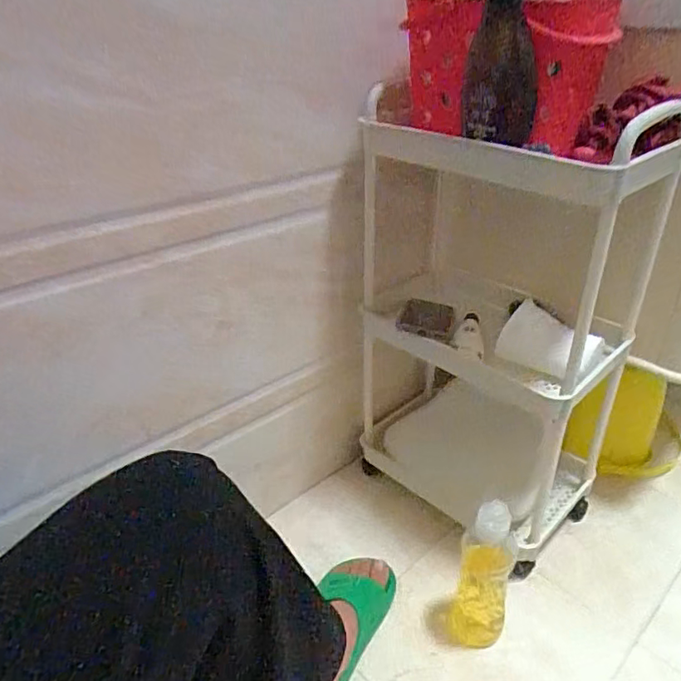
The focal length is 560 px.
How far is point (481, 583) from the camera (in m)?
0.708
